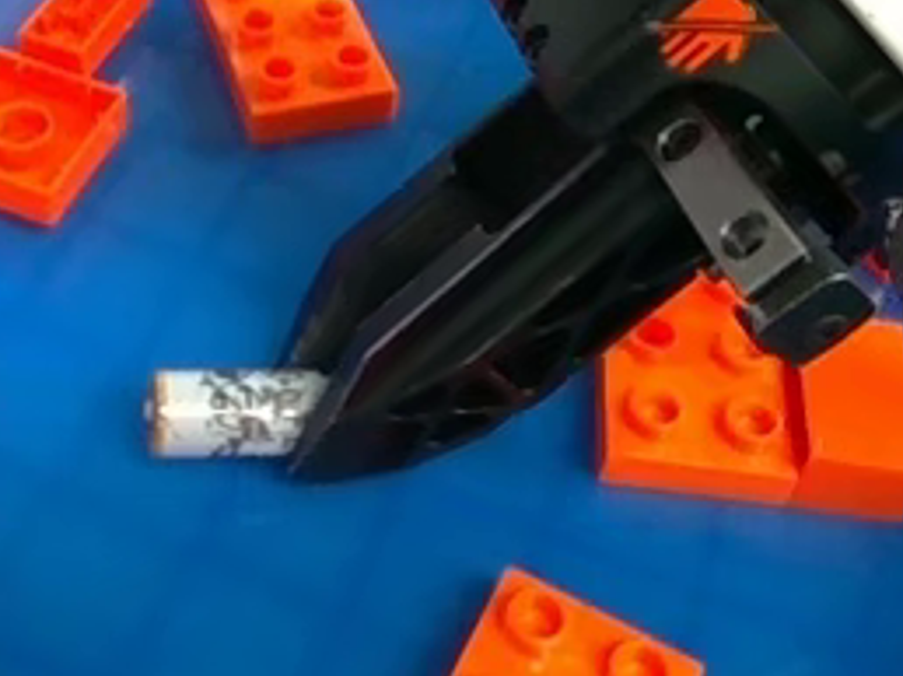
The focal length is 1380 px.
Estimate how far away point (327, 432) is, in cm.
20.7
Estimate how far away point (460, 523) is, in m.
0.21
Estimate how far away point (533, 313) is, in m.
0.19
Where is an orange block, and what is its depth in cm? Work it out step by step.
Pixel: (306, 68)
Endpoints: (219, 51), (351, 2)
Apparent size = √((351 - 219)² + (51 - 2)²) = 141 px
Actual size ≈ 2.9 cm
Distance = focal length × actual size / apparent size = 1380 × 2.9 / 141 = 28.4 cm
